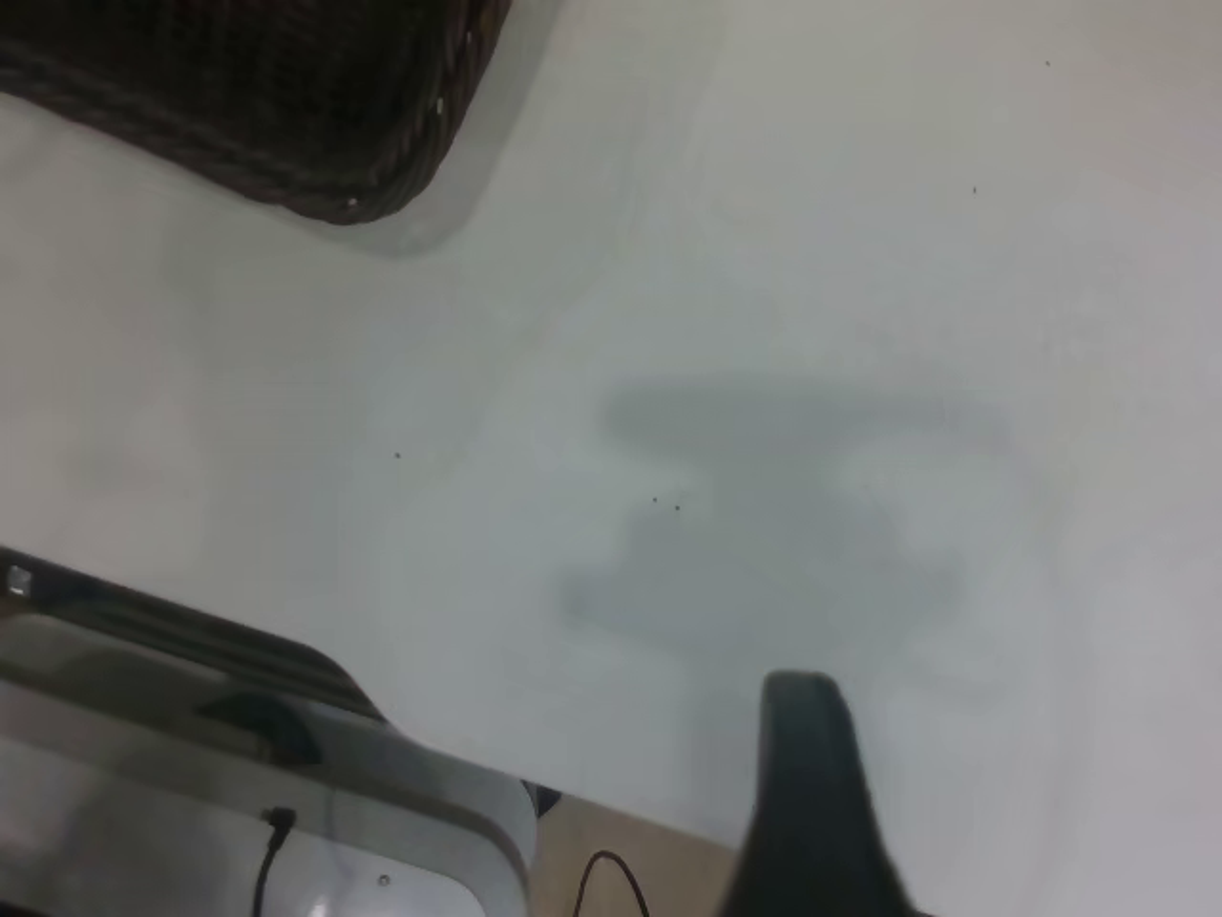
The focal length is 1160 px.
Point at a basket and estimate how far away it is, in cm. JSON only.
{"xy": [316, 106], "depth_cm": 44.4}
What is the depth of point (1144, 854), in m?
0.492
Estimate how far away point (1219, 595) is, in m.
0.489
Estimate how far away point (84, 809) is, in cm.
80.4
